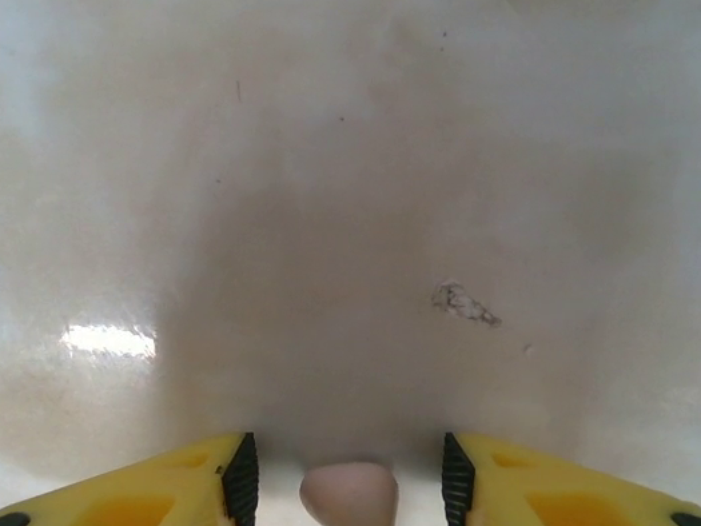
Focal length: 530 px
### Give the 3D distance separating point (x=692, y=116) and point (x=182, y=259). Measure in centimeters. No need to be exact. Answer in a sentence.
The vector from point (x=692, y=116) to point (x=182, y=259) has a length of 8 centimetres.

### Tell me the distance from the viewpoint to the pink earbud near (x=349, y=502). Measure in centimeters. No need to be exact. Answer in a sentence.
The range from the camera to the pink earbud near (x=349, y=502) is 9 centimetres.

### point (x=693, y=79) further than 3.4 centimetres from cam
yes

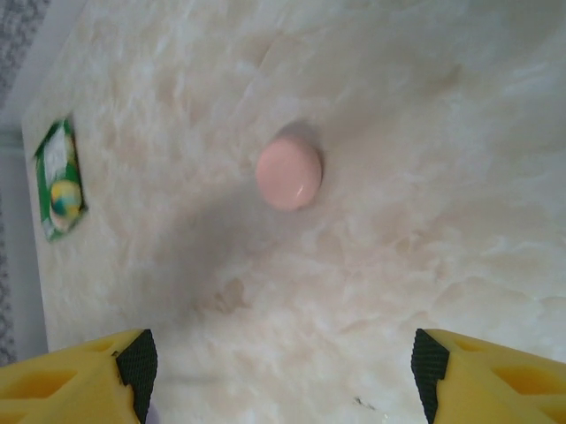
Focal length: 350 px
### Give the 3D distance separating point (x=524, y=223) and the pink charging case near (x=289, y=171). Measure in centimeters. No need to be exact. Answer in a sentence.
The vector from point (x=524, y=223) to the pink charging case near (x=289, y=171) has a length of 13 centimetres.

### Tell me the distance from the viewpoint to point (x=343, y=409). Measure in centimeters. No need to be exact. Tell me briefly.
The range from the camera to point (x=343, y=409) is 22 centimetres.

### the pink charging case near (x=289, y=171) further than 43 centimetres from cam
no

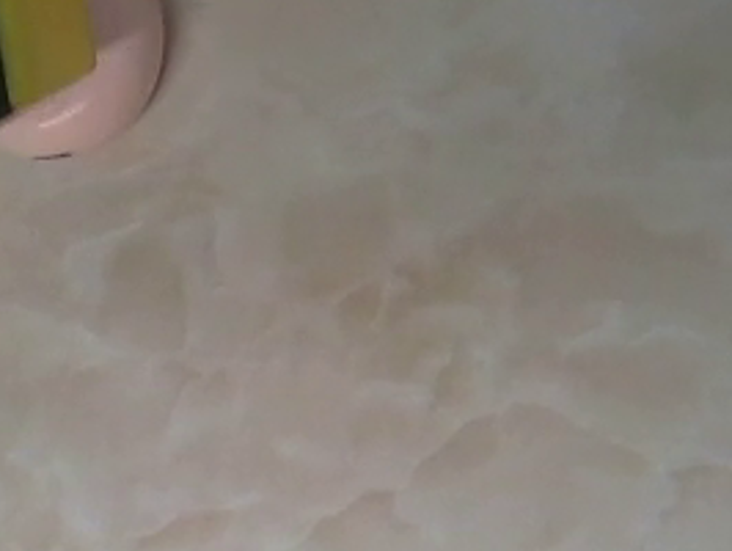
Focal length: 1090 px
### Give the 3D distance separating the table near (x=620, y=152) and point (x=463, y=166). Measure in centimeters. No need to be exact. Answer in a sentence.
The vector from the table near (x=620, y=152) to point (x=463, y=166) has a length of 3 centimetres.

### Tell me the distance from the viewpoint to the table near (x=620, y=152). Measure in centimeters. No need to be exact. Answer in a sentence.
The range from the camera to the table near (x=620, y=152) is 20 centimetres.

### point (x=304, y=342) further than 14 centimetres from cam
yes

